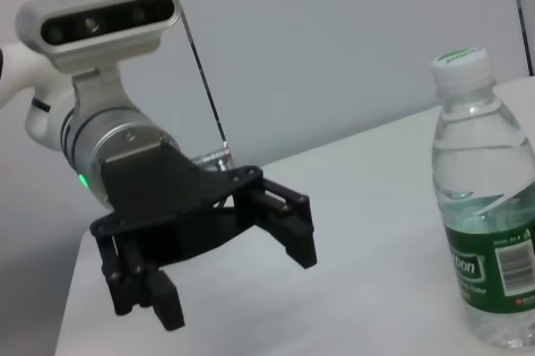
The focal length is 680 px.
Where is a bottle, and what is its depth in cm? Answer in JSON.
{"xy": [488, 185], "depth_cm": 37.4}
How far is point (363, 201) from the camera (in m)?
0.669
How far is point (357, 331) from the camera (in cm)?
47.4
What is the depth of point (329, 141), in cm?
87.4
